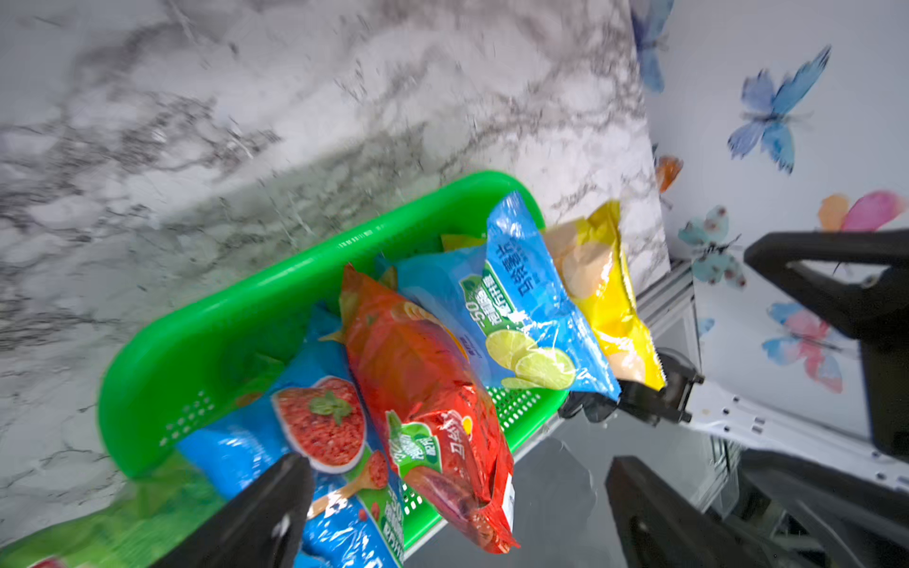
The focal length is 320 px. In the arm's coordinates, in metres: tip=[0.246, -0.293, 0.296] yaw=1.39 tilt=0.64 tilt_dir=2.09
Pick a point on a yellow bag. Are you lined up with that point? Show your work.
Yellow bag: at (585, 241)
Spot straight below the gripper: (351, 346)
Offset right in the image ≈ 0.163 m
Offset up in the image ≈ 0.072 m
Image right, in the arm's axes = (cos(yaw), sin(yaw)) = (cos(1.39), sin(1.39)) = (0.180, 0.984)
Image up, in the arm's axes = (-sin(yaw), cos(yaw)) = (-0.984, 0.180)
Move = offset right * image right + offset up * image up = 0.163 * (0.180, 0.984) + 0.072 * (-0.984, 0.180) = (-0.042, 0.173) m
New position = tip + move = (0.246, -0.293) + (-0.042, 0.173) = (0.204, -0.120) m
Length of the move = sqrt((-0.042)^2 + 0.173^2) = 0.178 m
Lined up (within 0.02 m)? 0.178 >= 0.02, so no
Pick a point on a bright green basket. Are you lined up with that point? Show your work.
Bright green basket: at (191, 363)
Spot straight below the gripper: (351, 346)
Offset right in the image ≈ -0.113 m
Offset up in the image ≈ -0.020 m
Image right, in the arm's axes = (cos(yaw), sin(yaw)) = (cos(1.39), sin(1.39)) = (0.180, 0.984)
Image up, in the arm's axes = (-sin(yaw), cos(yaw)) = (-0.984, 0.180)
Move = offset right * image right + offset up * image up = -0.113 * (0.180, 0.984) + (-0.020) * (-0.984, 0.180) = (-0.001, -0.115) m
New position = tip + move = (0.246, -0.293) + (-0.001, -0.115) = (0.245, -0.408) m
Length of the move = sqrt((-0.001)^2 + (-0.115)^2) = 0.115 m
Lined up (within 0.02 m)? 0.115 >= 0.02, so no
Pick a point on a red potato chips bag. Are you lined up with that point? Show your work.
Red potato chips bag: at (431, 409)
Spot straight below the gripper: (351, 346)
Offset right in the image ≈ 0.027 m
Offset up in the image ≈ -0.019 m
Image right, in the arm's axes = (cos(yaw), sin(yaw)) = (cos(1.39), sin(1.39)) = (0.180, 0.984)
Image up, in the arm's axes = (-sin(yaw), cos(yaw)) = (-0.984, 0.180)
Move = offset right * image right + offset up * image up = 0.027 * (0.180, 0.984) + (-0.019) * (-0.984, 0.180) = (0.024, 0.023) m
New position = tip + move = (0.246, -0.293) + (0.024, 0.023) = (0.270, -0.270) m
Length of the move = sqrt(0.024^2 + 0.023^2) = 0.033 m
Lined up (within 0.02 m)? 0.033 >= 0.02, so no
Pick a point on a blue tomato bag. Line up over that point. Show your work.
Blue tomato bag: at (310, 419)
Spot straight below the gripper: (351, 346)
Offset right in the image ≈ -0.033 m
Offset up in the image ≈ -0.022 m
Image right, in the arm's axes = (cos(yaw), sin(yaw)) = (cos(1.39), sin(1.39)) = (0.180, 0.984)
Image up, in the arm's axes = (-sin(yaw), cos(yaw)) = (-0.984, 0.180)
Move = offset right * image right + offset up * image up = -0.033 * (0.180, 0.984) + (-0.022) * (-0.984, 0.180) = (0.016, -0.036) m
New position = tip + move = (0.246, -0.293) + (0.016, -0.036) = (0.262, -0.329) m
Length of the move = sqrt(0.016^2 + (-0.036)^2) = 0.039 m
Already lined up (within 0.02 m)? 0.039 >= 0.02, so no
